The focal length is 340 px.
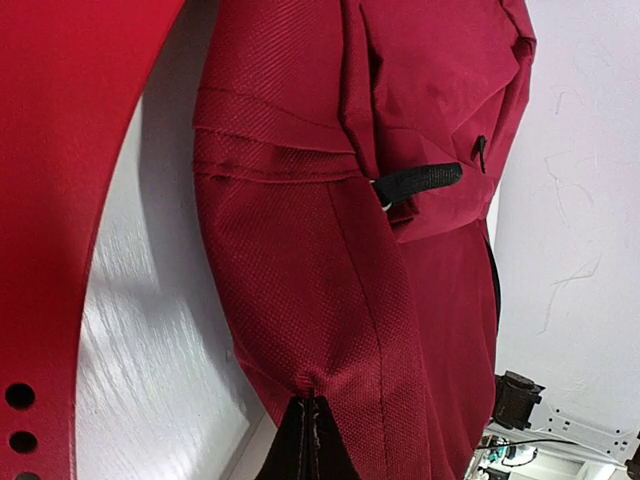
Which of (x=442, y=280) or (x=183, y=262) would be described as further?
(x=442, y=280)

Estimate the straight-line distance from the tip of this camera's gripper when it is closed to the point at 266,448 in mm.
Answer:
74

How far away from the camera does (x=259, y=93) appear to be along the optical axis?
0.088m

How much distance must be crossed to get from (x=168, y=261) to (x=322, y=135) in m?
0.066

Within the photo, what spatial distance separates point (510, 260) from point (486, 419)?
18.84 inches

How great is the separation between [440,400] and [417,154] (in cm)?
15.3

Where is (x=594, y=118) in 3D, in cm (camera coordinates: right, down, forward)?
(50.6, -20.6, 43.9)

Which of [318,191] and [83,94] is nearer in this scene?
[83,94]

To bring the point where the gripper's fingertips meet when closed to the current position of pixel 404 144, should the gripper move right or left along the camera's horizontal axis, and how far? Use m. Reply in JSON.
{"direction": "right", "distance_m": 0.039}

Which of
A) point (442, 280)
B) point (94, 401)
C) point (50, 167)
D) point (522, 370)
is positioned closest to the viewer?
point (50, 167)

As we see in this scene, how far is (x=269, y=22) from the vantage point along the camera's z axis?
83mm

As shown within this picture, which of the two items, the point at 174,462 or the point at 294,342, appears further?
the point at 174,462

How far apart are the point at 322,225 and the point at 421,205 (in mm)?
67

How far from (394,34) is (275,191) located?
11.0 centimetres

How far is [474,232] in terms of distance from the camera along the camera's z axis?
0.290 meters

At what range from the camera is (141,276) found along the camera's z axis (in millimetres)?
99

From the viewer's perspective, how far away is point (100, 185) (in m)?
0.068

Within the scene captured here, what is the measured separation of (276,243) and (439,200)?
0.383 ft

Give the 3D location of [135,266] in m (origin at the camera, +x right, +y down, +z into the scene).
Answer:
(-0.055, 0.010, 0.097)

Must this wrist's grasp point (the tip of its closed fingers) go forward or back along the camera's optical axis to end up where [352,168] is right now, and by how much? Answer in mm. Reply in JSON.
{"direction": "forward", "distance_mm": 24}

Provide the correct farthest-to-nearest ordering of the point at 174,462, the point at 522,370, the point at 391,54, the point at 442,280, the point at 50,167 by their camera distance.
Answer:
the point at 522,370 > the point at 442,280 > the point at 391,54 > the point at 174,462 > the point at 50,167

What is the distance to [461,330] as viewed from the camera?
0.761 feet

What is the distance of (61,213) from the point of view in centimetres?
6.2

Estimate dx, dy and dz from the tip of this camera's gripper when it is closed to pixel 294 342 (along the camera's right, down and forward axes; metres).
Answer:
(-0.005, -0.022, -0.004)

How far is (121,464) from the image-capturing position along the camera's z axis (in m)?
0.095

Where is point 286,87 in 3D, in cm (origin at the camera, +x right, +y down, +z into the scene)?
(-0.7, -4.3, 9.4)

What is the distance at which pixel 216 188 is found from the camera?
90mm
